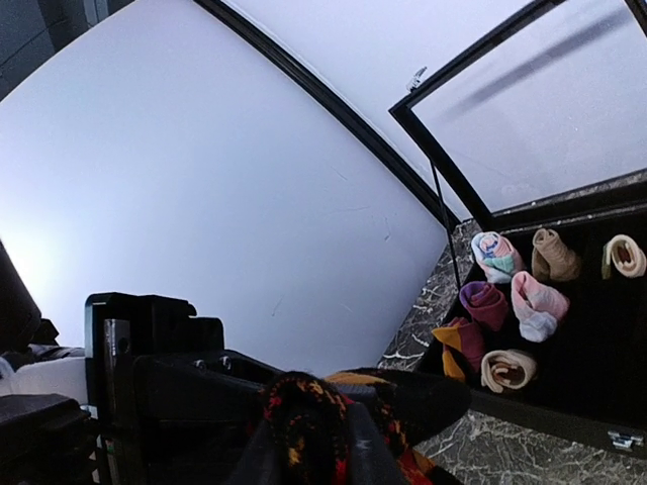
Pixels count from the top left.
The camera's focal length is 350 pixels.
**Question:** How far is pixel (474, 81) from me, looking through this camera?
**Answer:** 0.481 metres.

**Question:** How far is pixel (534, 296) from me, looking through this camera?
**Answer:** 0.304 metres.

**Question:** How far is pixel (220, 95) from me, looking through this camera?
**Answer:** 0.666 metres.

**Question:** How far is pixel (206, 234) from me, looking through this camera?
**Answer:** 0.615 metres.

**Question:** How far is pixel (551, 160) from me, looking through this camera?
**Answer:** 0.480 metres.

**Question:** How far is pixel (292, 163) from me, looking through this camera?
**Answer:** 0.704 metres.

